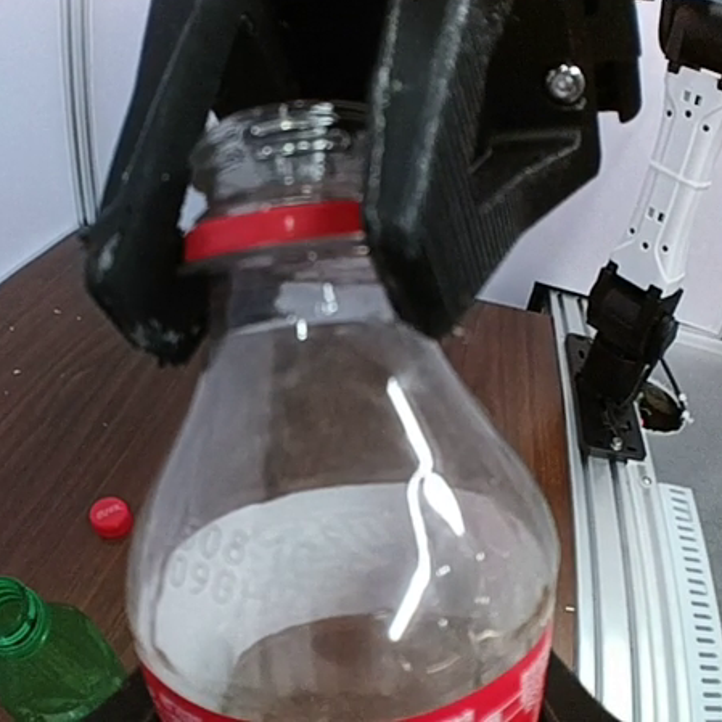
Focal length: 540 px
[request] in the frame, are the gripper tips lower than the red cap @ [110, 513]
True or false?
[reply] True
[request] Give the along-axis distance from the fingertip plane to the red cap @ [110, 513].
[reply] 211 mm
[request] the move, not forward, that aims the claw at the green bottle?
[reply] 114 mm left; 93 mm down
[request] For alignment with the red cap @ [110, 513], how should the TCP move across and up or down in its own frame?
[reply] 175 mm left; 165 mm down
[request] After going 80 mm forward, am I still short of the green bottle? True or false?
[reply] False
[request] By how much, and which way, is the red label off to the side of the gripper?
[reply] 19 mm right
